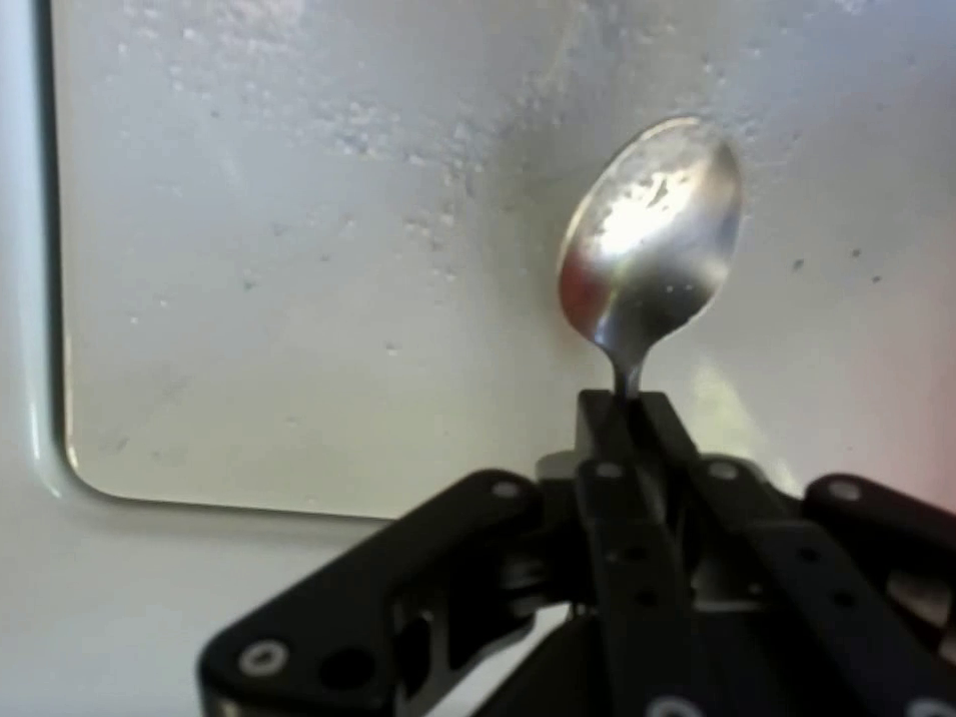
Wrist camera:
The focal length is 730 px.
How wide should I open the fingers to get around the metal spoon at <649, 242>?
4.7cm.
